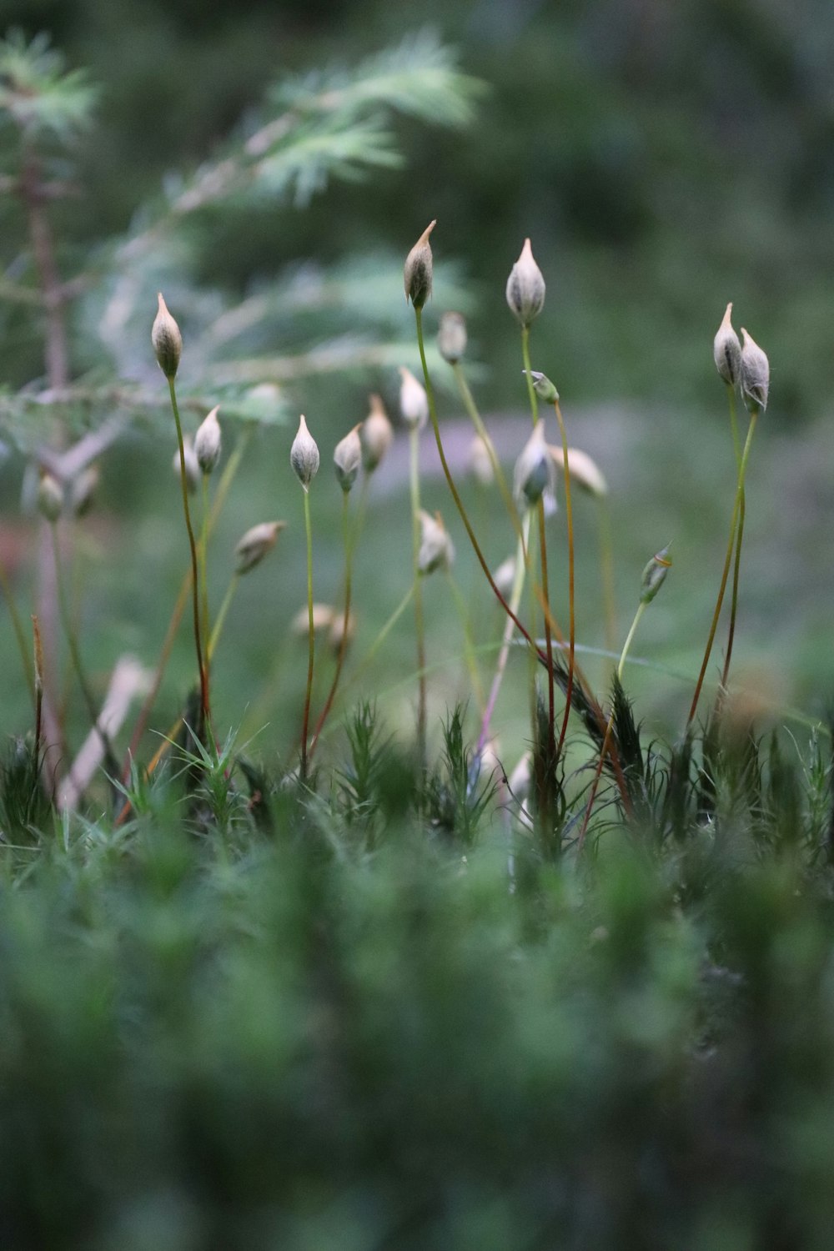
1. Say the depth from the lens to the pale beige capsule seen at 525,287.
Roughly 0.16 meters.
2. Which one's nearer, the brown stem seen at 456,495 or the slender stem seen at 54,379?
The brown stem.
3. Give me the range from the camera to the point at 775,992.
Roughly 0.13 meters.
